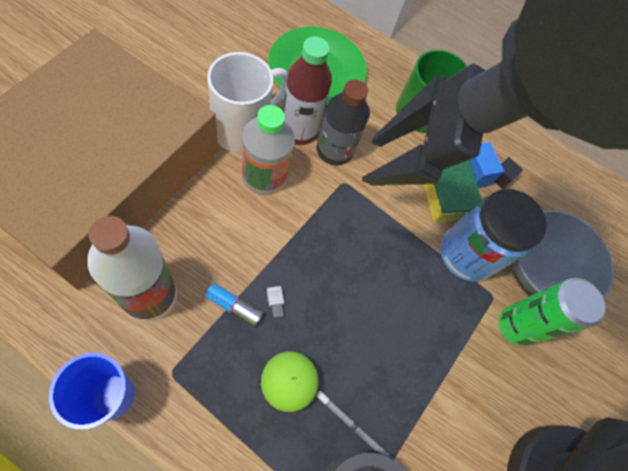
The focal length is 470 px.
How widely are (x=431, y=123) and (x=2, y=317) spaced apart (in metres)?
0.511

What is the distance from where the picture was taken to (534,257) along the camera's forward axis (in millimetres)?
667

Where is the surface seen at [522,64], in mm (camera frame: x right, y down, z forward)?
(111, -92, 252)

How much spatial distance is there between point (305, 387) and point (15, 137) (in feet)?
1.402

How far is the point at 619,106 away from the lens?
0.226 meters

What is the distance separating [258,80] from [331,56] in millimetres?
178

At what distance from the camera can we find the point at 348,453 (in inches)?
20.96

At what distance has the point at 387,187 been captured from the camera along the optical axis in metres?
0.678

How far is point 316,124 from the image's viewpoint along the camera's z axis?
0.649 meters

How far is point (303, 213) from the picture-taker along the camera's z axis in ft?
2.110

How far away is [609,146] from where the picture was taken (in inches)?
9.53

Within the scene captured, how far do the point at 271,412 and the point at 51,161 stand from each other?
0.376 m

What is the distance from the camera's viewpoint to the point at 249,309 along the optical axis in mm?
563

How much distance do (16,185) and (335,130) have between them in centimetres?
37.3

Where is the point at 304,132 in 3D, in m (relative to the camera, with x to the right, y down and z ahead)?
(-0.014, -0.143, 0.653)

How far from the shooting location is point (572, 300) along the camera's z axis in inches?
19.84

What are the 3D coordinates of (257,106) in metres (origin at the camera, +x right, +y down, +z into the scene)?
(-0.070, -0.159, 0.579)

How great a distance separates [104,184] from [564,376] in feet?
1.990
